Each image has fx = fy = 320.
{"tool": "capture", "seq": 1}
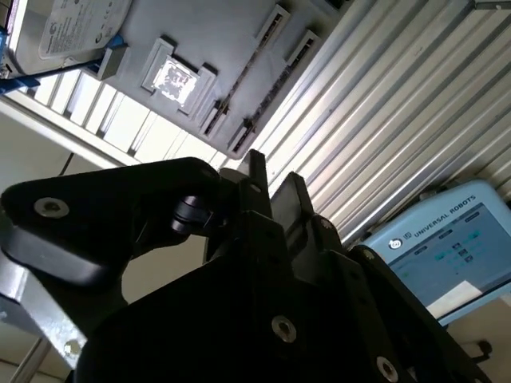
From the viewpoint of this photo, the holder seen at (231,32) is 30 cm away.
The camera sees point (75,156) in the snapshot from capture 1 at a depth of 39 cm.
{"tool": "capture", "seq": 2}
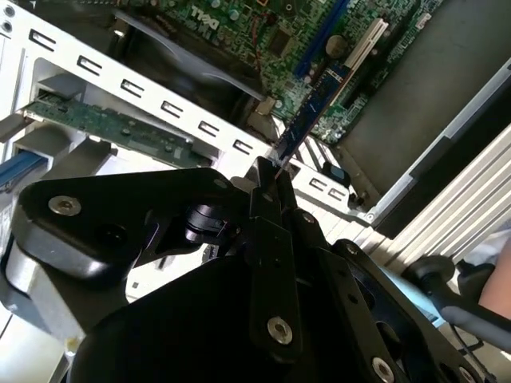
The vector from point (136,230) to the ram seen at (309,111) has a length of 10 cm.
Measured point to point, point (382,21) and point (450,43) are 6 cm apart.
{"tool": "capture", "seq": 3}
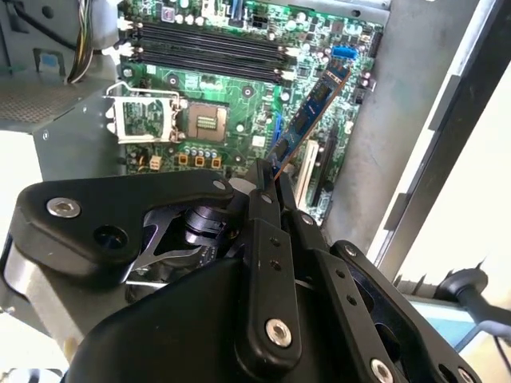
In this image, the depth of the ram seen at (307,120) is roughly 15 cm.
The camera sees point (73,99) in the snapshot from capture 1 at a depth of 35 cm.
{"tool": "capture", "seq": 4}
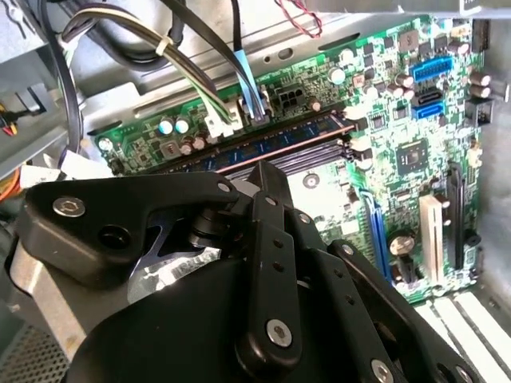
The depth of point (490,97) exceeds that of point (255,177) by 5 cm.
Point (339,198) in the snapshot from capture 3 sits 37 cm from the camera.
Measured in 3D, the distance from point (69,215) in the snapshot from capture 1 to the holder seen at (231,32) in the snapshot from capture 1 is 28 cm.
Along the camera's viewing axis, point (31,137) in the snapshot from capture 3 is 19 cm out.
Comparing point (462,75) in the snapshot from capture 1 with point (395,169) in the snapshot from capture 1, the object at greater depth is point (395,169) in the snapshot from capture 1.
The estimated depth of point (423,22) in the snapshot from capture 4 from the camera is 18 cm.
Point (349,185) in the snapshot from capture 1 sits 40 cm from the camera.
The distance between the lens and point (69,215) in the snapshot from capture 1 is 7 cm.
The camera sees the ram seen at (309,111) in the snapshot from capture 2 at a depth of 14 cm.
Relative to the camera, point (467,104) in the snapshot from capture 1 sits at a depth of 35 cm.
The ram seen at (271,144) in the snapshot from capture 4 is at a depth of 18 cm.
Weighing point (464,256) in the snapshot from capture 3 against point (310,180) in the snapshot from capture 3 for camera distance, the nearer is point (310,180) in the snapshot from capture 3.
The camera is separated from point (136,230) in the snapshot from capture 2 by 8 cm.
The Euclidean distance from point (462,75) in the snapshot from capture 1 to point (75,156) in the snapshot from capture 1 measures 45 cm.
